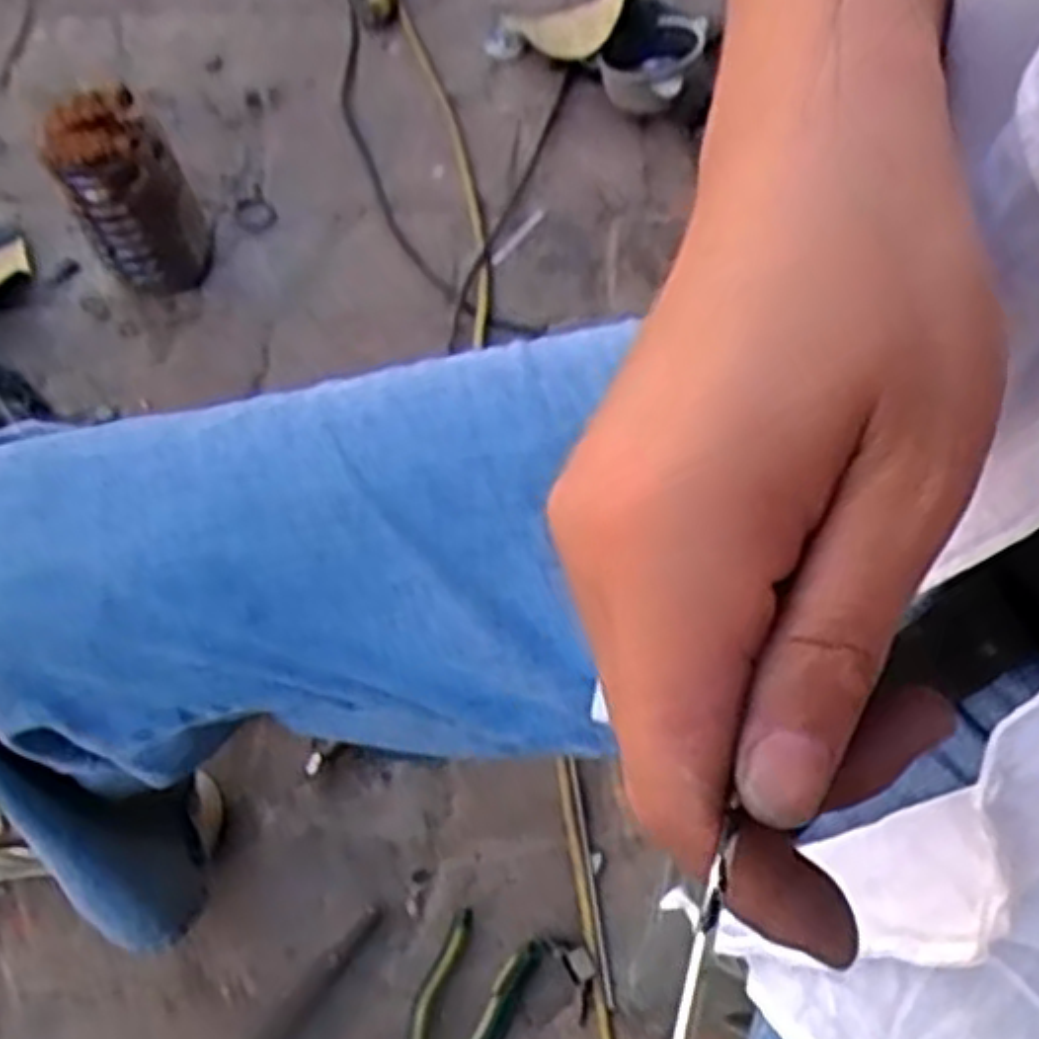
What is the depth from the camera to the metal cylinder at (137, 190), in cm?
97.7
